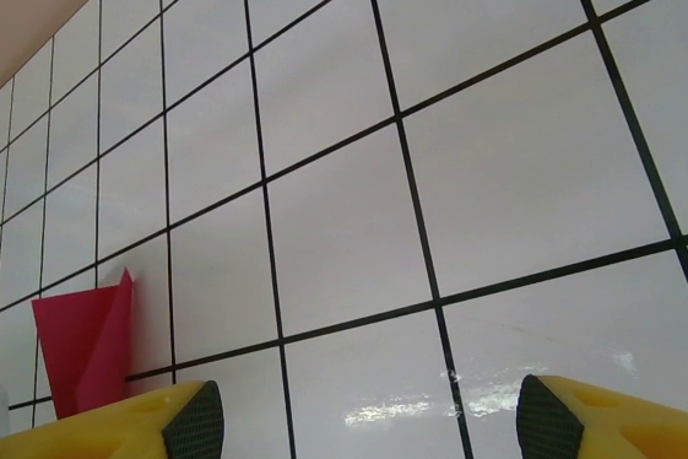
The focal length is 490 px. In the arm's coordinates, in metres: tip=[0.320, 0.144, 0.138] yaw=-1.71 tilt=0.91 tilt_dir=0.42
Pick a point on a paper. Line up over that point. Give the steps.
Paper: pixel (85, 324)
Going straight down, the gripper lands at: (549, 377)
Gap right in the picture ≈ -0.313 m
Gap up in the picture ≈ 0.037 m
Picture right, in the arm's axes = (cos(yaw), sin(yaw)) = (cos(-1.71), sin(-1.71)) = (-0.139, -0.990)
Picture up, in the arm's axes = (-sin(yaw), cos(yaw)) = (0.990, -0.139)
Move = gap right × picture right + gap up × picture up = -0.313 × (-0.139, -0.990) + 0.037 × (0.990, -0.139) = (0.080, 0.305) m
Goal = tip + move = (0.320, 0.144) + (0.080, 0.305) = (0.400, 0.449) m
Length of the move = √(0.080² + 0.305²) = 0.315 m
Lined up already (within 0.02 m)? 0.315 ≥ 0.02, so no
